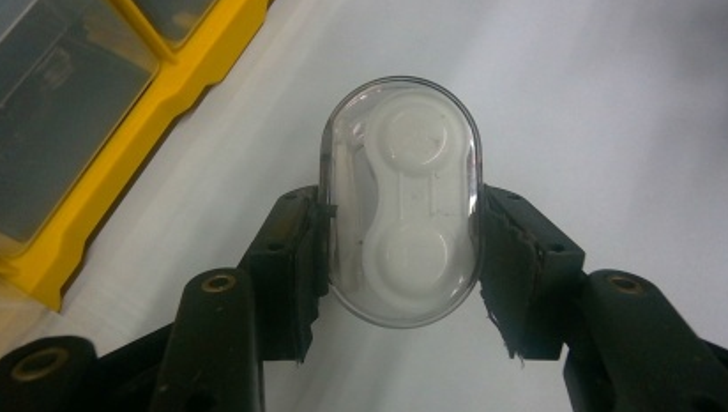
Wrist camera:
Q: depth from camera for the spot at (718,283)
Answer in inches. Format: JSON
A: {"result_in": 6.8}
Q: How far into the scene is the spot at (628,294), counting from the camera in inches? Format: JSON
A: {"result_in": 2.5}
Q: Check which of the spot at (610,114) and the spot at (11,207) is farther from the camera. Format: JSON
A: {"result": "spot at (610,114)"}
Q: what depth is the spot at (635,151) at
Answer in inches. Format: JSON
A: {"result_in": 7.7}
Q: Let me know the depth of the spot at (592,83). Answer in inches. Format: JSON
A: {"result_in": 8.2}
